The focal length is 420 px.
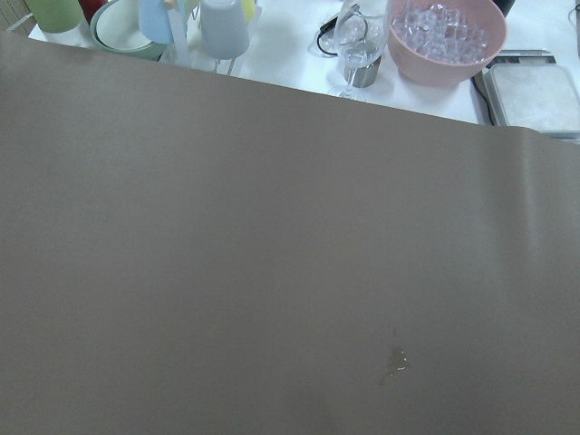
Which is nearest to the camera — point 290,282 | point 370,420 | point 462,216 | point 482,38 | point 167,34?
point 370,420

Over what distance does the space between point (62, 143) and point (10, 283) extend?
0.190 metres

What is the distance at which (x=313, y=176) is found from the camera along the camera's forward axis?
546mm

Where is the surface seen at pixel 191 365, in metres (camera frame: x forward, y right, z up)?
(0.442, -0.104, -0.153)

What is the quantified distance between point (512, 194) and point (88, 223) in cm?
53.2

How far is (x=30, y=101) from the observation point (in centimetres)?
57.8

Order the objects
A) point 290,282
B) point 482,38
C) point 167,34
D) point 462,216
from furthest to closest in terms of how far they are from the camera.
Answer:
point 482,38 → point 167,34 → point 462,216 → point 290,282

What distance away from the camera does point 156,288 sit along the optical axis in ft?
1.561

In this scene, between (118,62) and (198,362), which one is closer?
(198,362)

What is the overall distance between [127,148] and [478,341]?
48.8 centimetres

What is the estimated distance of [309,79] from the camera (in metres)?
0.746

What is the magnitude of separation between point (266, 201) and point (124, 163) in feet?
0.628

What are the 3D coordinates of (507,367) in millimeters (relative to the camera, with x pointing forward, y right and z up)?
(453, 234, -159)

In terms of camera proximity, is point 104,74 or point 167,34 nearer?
point 104,74

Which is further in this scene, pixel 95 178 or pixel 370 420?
pixel 95 178

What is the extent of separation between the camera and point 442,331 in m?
0.467

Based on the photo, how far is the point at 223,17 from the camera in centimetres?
59.9

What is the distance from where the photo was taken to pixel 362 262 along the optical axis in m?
0.499

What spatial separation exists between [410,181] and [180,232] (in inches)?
11.73

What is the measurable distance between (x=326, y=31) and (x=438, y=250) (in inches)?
19.09

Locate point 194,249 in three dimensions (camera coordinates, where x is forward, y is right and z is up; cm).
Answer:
(49.8, -11.4, -3.5)

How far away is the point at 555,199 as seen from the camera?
0.543m

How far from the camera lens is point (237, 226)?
20.18 inches
